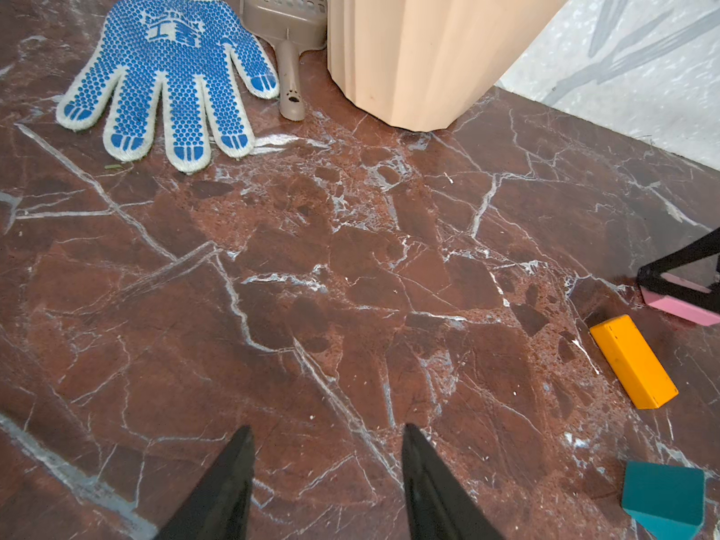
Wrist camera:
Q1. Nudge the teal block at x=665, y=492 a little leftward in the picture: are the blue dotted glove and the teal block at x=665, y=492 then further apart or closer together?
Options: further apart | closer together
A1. closer together

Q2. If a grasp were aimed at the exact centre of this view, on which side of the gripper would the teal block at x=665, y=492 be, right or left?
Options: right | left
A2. right

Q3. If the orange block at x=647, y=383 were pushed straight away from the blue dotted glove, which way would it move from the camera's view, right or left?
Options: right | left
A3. right

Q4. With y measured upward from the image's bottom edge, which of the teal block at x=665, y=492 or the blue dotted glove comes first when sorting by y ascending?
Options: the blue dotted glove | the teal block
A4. the teal block

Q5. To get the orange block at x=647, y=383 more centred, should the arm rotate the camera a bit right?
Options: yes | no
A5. yes

